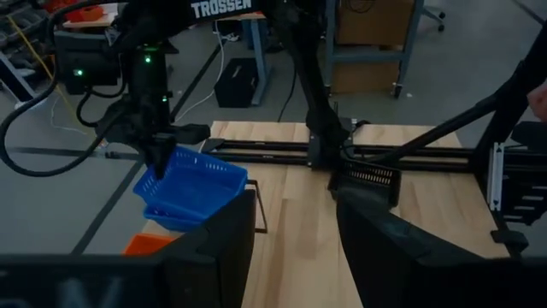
Before grasping the orange basket at pixel <147, 243>, what lateral and vertical alignment move is needed? Measure in inches. Left: 8.0 inches / down: 8.2 inches
How much more must the gripper move forward for its fingers to be level with the orange basket at pixel <147, 243>? Measure in inches. 9.8 inches
